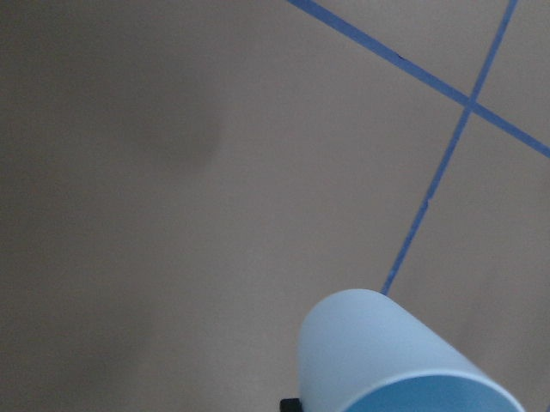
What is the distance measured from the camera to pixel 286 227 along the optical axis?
1.151 ft

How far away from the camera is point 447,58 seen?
37.0cm

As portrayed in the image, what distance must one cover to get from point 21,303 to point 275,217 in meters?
0.20

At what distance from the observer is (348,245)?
0.38 m

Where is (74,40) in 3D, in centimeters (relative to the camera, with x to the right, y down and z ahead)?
(-13.2, -11.0, 26.1)

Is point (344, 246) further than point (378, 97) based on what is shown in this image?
Yes

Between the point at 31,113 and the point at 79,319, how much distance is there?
154 millimetres

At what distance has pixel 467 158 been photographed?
408 millimetres

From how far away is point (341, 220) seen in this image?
0.37 metres

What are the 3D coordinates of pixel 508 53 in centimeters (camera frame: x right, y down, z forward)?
(23.1, -15.4, 39.5)

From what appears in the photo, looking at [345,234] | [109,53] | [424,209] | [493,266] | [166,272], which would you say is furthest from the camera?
[493,266]

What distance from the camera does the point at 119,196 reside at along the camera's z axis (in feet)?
0.97

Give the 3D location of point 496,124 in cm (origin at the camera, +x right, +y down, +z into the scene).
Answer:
(22.8, -8.6, 41.1)

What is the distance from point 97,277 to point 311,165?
0.19m

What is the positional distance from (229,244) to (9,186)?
0.528 feet

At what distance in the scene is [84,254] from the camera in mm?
295

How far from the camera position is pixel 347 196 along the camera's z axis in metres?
0.37

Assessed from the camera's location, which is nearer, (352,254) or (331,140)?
(331,140)

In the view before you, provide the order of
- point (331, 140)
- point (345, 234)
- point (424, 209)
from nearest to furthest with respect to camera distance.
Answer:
point (331, 140)
point (345, 234)
point (424, 209)

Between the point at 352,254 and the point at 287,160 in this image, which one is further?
the point at 352,254

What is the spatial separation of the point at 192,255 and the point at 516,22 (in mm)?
380

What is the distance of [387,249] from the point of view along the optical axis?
39.8 centimetres

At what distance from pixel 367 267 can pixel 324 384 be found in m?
0.27
